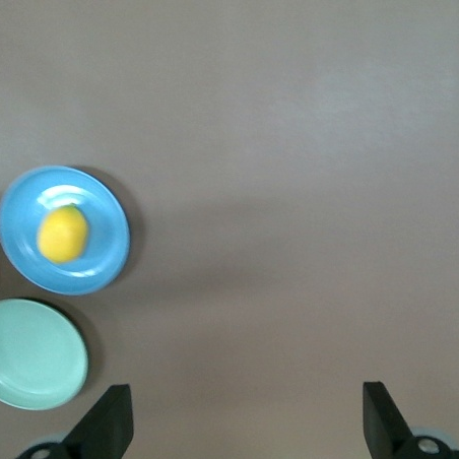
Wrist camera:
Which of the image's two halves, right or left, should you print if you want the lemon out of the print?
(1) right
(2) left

1

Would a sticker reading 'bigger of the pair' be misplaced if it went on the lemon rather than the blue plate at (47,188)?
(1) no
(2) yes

2

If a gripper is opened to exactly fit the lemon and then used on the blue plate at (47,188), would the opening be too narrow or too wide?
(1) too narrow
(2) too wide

1

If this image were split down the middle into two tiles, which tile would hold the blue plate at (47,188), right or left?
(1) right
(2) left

2

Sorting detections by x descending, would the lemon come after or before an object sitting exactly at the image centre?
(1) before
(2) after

2

